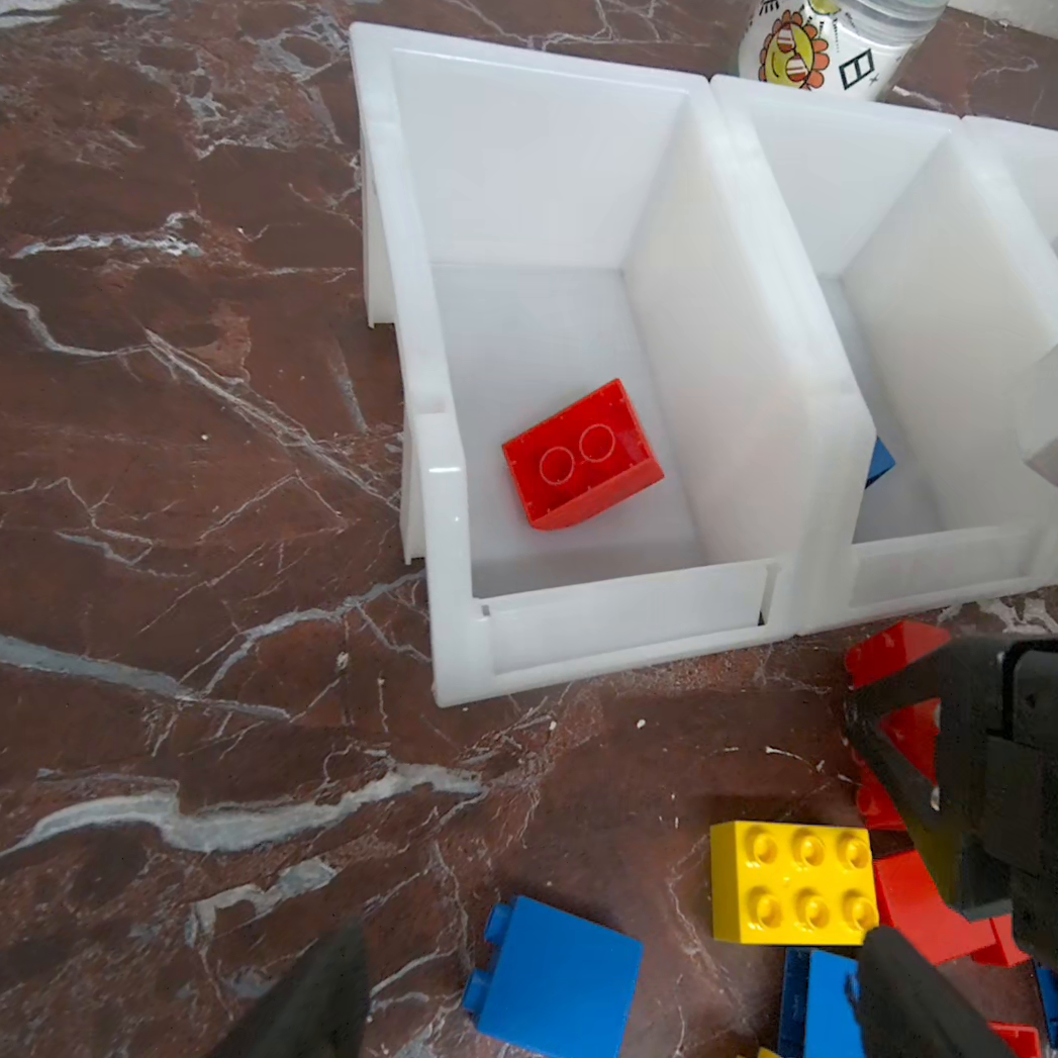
1. The gripper's maximum opening is 2 cm. Is the red lego at (582, 455) narrow enough to go between the fingers?
(1) No
(2) Yes
1
2. The lone blue brick at (557, 984) doesn't move. Which direction in the frame, up or down, does the red lego at (582, 455) have to travel to reach it?
(1) up
(2) down
2
3. Can you confirm whether the lone blue brick at (557, 984) is narrower than 9.2 cm?
(1) No
(2) Yes
2
